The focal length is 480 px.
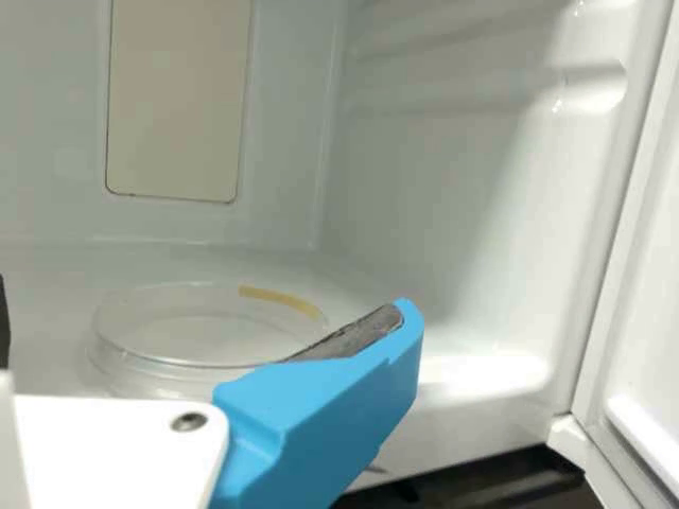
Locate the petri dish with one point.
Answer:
(201, 339)

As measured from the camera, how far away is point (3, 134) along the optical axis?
31.8 cm

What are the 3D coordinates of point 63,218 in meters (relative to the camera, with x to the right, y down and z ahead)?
(-0.196, -0.025, 0.342)

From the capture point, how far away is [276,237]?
0.407 m

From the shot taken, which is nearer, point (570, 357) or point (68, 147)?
point (570, 357)

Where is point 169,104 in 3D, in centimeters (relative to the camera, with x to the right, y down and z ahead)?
(-12.5, -11.0, 35.4)

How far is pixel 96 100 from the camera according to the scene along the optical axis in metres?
0.334

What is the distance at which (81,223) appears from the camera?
13.66 inches

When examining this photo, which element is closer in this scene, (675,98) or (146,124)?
(675,98)

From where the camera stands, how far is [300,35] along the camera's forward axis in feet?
1.250

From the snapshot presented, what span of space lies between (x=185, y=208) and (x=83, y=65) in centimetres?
11.7

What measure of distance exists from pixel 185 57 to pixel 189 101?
0.030m

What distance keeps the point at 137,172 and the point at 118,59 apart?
0.078 metres

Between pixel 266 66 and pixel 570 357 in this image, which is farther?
pixel 266 66

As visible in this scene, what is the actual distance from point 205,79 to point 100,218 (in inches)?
5.10

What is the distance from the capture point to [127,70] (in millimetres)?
338

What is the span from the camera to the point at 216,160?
0.376m

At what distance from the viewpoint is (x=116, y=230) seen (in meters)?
0.357
